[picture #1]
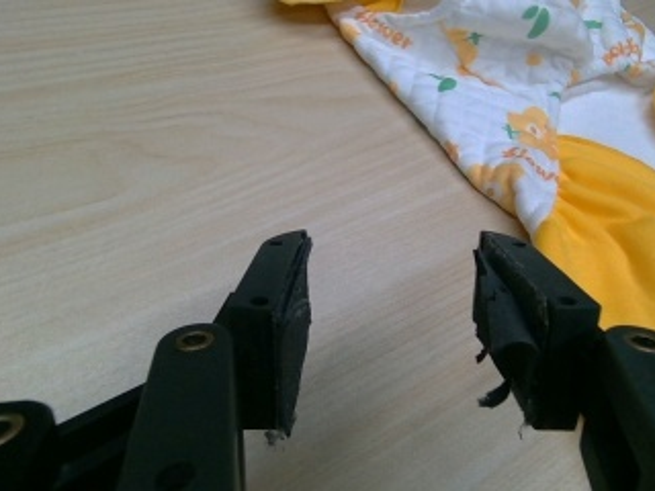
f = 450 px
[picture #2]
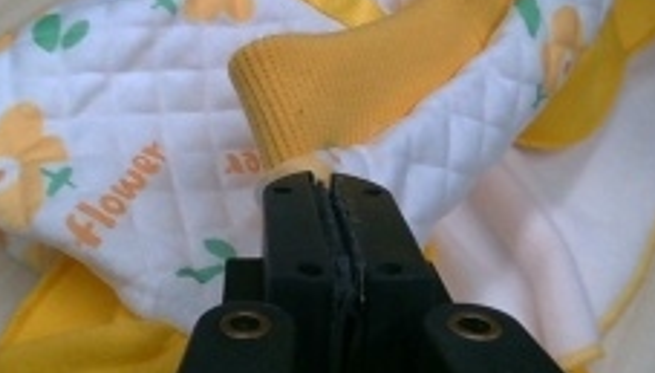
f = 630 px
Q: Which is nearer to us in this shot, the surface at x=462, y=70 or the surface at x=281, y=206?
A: surface at x=281, y=206
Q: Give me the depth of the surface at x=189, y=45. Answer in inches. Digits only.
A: 5.9
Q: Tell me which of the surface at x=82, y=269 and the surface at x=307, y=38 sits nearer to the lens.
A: surface at x=307, y=38
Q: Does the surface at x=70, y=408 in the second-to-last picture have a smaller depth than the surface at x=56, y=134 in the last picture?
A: yes
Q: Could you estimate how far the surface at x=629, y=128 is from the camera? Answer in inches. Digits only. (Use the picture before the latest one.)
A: 8.0
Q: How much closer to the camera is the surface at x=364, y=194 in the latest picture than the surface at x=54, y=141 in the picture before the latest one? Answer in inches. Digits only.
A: 2.3
